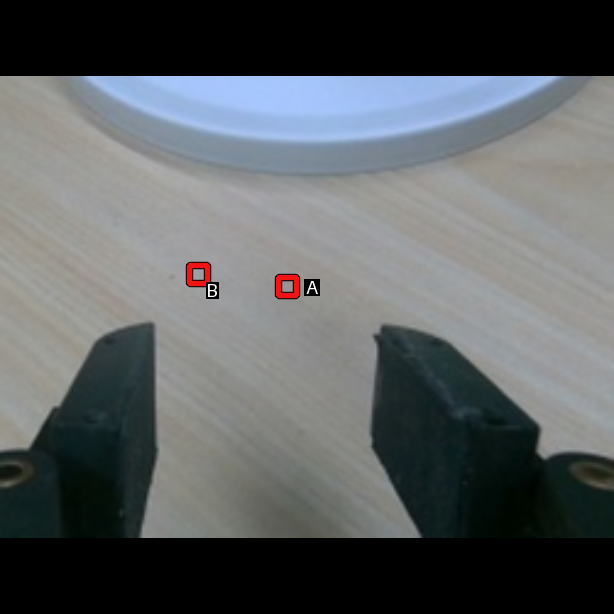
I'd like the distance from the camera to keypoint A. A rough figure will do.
16 centimetres
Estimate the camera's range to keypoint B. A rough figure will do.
16 centimetres
